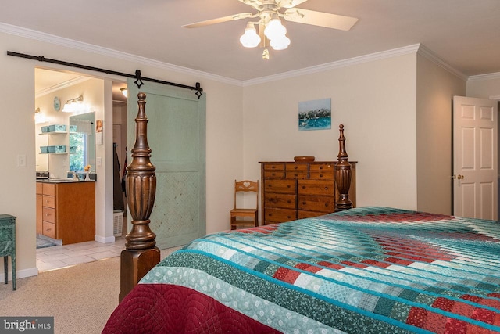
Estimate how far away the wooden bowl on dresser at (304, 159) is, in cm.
474.2
